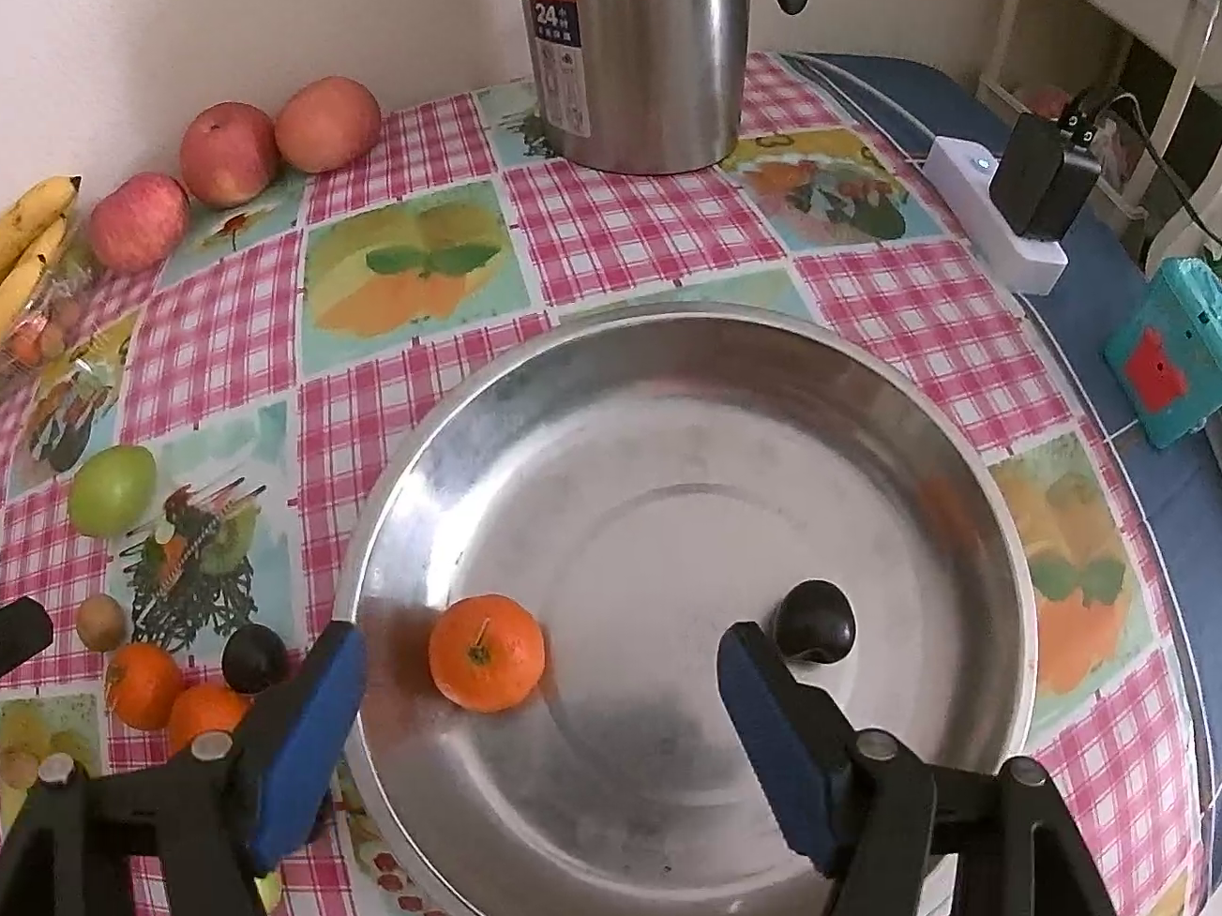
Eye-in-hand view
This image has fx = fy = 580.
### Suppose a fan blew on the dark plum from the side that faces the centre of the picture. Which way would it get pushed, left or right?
right

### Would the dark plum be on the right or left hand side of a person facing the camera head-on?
left

